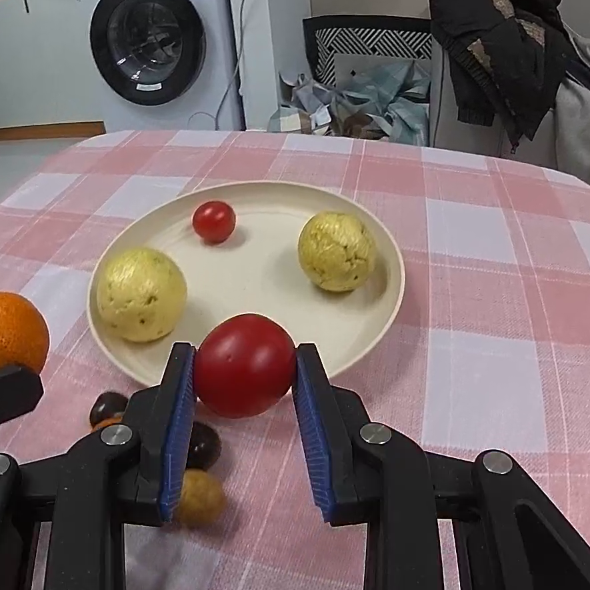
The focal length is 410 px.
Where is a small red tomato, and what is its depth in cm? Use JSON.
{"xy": [244, 363], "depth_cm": 10.8}
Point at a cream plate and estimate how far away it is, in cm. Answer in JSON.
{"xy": [248, 273], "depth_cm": 28.1}
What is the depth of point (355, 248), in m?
0.229
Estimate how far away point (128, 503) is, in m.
0.064
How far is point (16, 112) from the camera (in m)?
2.070
